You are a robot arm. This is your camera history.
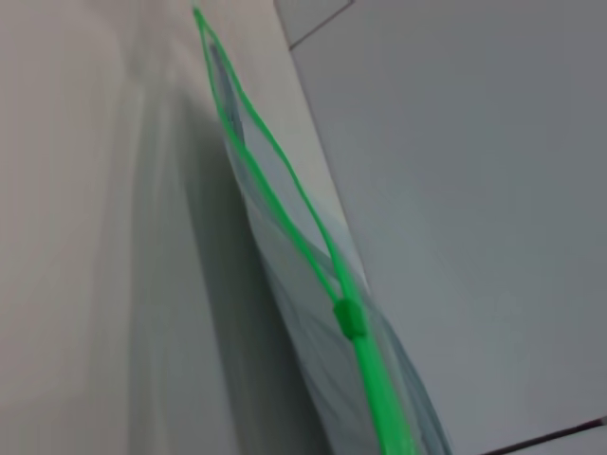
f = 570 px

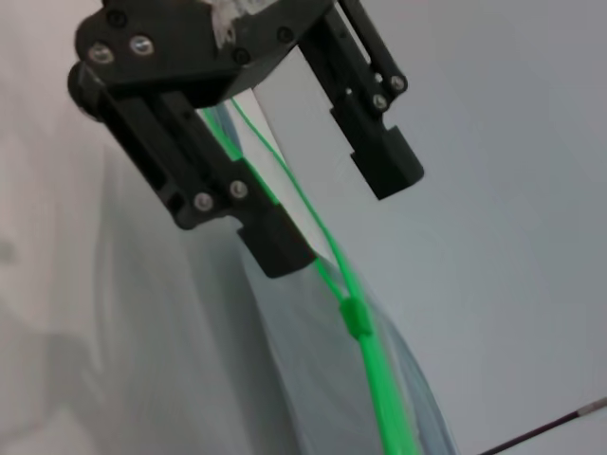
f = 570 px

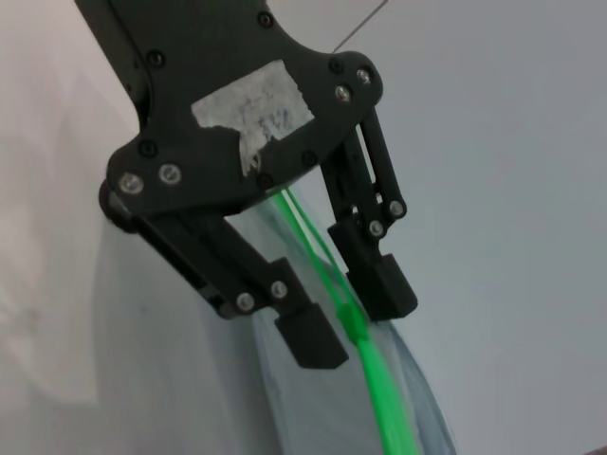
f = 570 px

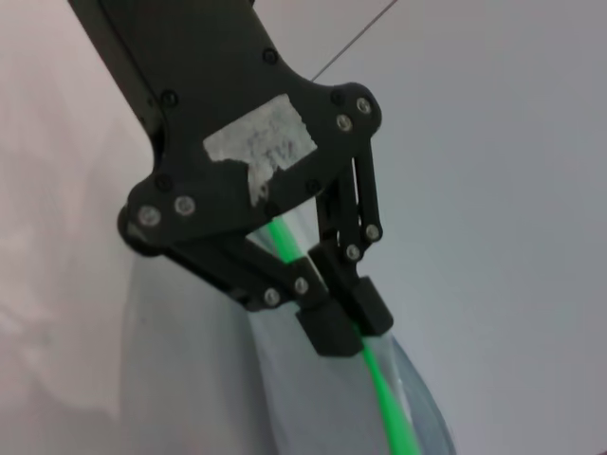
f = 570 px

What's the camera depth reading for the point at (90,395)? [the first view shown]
197 mm
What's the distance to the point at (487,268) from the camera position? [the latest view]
442 mm
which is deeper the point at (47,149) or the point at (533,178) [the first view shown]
the point at (533,178)
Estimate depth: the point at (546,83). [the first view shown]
425 mm
